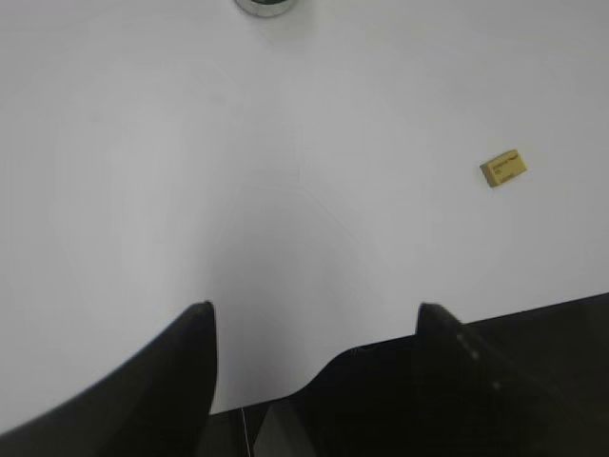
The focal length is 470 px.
Operator: how far away is the spot at (64, 313) from the camera in this shot
Round it.
Robot: 33 cm
Operator: Can you estimate how far the spot at (72, 149) is from the spot at (595, 167)? Round it.
Robot: 44 cm
Operator: Depth reading at the spot at (238, 254)? Round it.
Robot: 36 cm
Operator: At what distance from the camera does the spot at (72, 149) appear? Round it.
Robot: 34 cm
